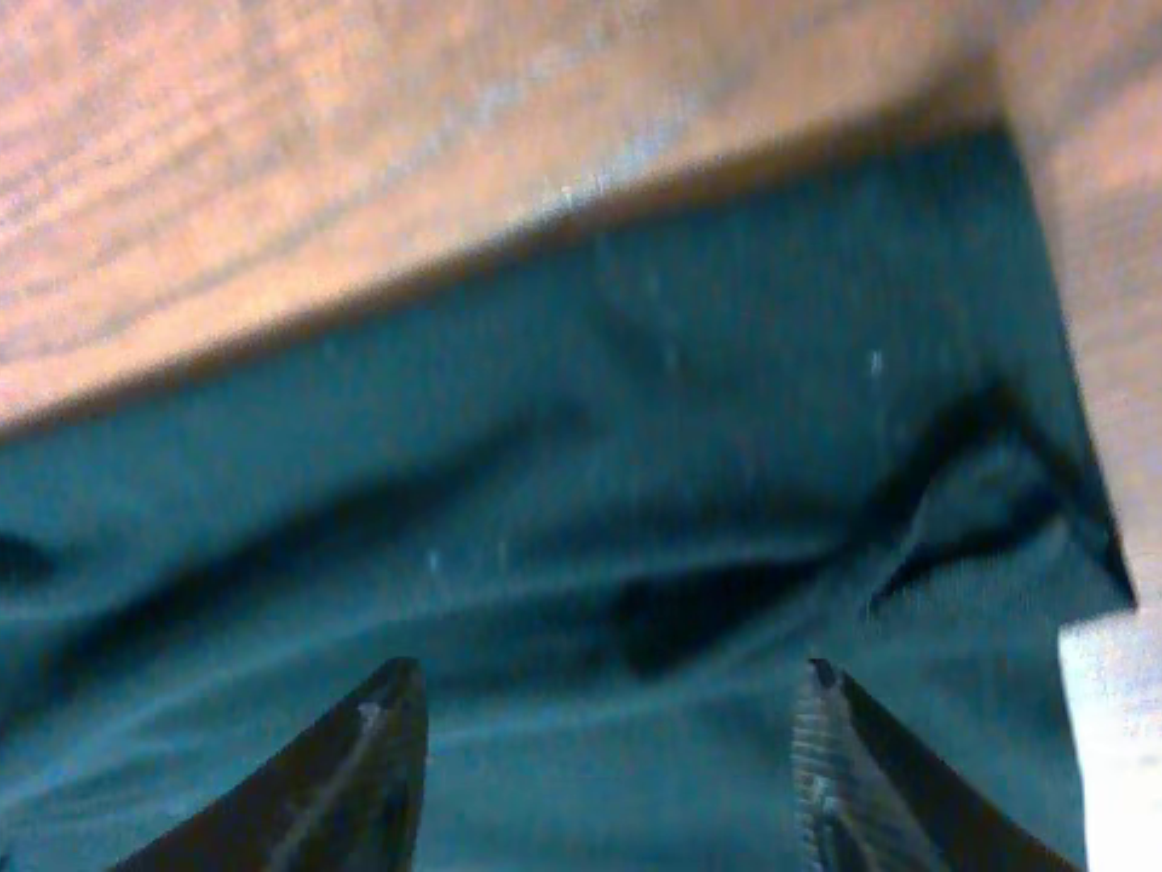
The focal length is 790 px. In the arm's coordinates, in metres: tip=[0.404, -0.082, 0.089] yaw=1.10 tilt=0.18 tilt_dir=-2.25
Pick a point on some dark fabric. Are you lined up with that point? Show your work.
Dark fabric: pixel (698, 459)
Going straight down, the gripper lands at: (689, 422)
Offset right in the image ≈ 0.002 m
Offset up in the image ≈ -0.009 m
Image right, in the arm's axes = (cos(yaw), sin(yaw)) = (cos(1.10), sin(1.10)) = (0.454, 0.891)
Image up, in the arm's axes = (-sin(yaw), cos(yaw)) = (-0.891, 0.454)
Move = offset right × image right + offset up × image up = 0.002 × (0.454, 0.891) + (-0.009) × (-0.891, 0.454) = (0.009, -0.002) m
Target = tip + move = (0.404, -0.082) + (0.009, -0.002) = (0.413, -0.084) m
Distance to move = √(0.009² + (-0.002)²) = 0.009 m
Lined up (within 0.02 m)? 0.009 < 0.02, so yes
